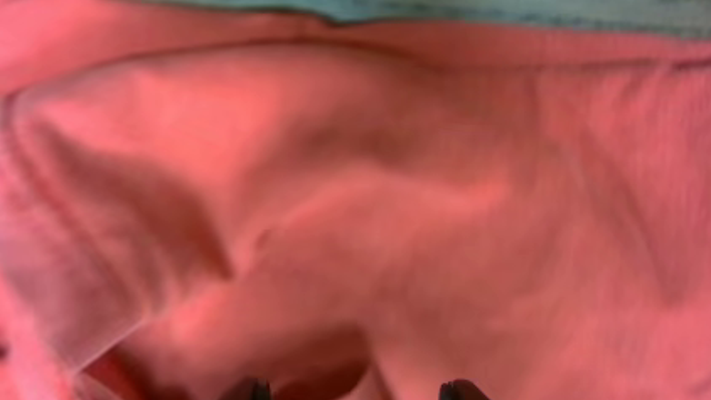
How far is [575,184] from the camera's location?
14.1 centimetres

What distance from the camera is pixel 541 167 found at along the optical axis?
139 millimetres

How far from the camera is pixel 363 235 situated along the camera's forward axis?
14.6 cm

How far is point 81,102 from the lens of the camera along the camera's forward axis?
14.0 centimetres

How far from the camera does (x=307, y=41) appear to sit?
13.9cm

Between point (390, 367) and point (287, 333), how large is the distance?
31mm

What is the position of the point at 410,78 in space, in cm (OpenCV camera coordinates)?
(1.4, -3.0, 13.6)

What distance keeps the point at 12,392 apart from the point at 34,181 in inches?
2.87

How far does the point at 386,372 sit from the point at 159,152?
87mm

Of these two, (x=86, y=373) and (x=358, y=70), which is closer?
(x=358, y=70)

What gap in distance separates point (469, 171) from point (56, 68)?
11.2cm

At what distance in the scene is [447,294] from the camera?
0.490ft

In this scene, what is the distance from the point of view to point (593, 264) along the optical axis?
5.74 inches

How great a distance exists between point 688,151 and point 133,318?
15.2cm

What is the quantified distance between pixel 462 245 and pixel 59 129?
0.362 ft

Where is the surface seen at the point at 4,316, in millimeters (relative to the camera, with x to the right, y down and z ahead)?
(-111, 37, 171)

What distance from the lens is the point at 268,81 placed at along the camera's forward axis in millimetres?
135

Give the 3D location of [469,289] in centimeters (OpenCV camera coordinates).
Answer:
(3.1, 2.4, 14.8)

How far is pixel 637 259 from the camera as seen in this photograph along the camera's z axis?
0.480 feet

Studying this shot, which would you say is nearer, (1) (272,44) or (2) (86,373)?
(1) (272,44)
